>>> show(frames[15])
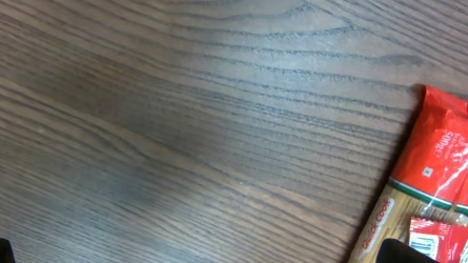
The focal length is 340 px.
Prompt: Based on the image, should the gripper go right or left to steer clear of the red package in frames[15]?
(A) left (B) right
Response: A

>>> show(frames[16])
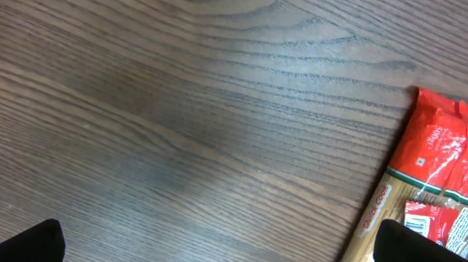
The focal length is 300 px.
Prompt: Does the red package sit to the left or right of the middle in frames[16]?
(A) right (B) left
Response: A

